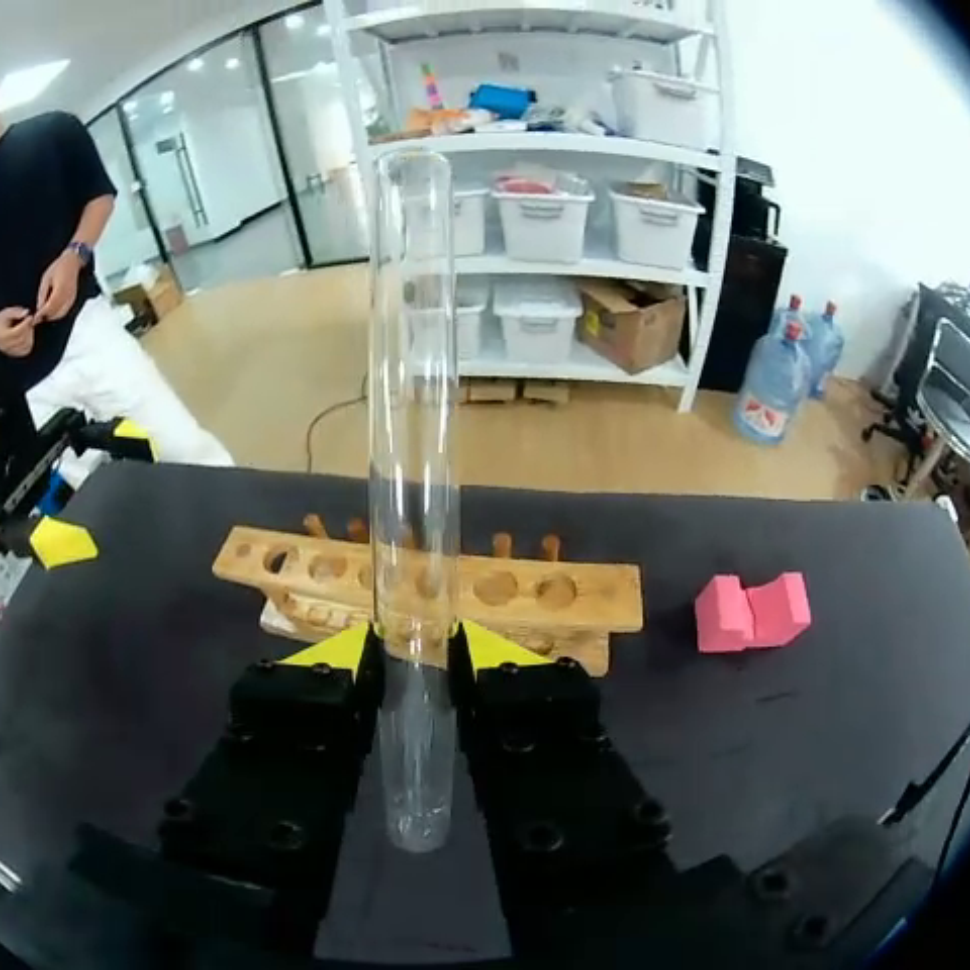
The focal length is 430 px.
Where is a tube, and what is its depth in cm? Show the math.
Pixel: (411, 263)
Endpoints: (370, 501), (457, 501)
Span in the image = 457 - 370 = 87 px
Actual span: about 2.1 cm
Depth = focal length * actual span / span in the image = 430 * 2.1 / 87 = 10.4 cm
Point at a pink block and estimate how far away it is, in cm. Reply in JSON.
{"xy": [726, 627], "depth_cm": 20.8}
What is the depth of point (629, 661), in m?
0.240
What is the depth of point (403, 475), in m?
0.103
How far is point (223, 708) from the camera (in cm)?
24.3
